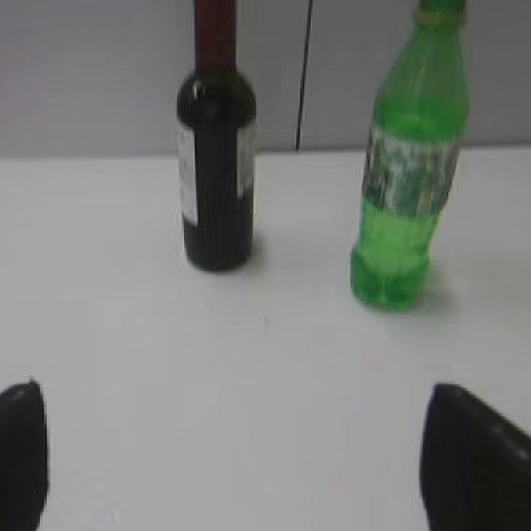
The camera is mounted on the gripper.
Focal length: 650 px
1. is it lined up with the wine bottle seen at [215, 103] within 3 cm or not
Yes.
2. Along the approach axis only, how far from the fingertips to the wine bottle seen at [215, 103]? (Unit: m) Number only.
0.364
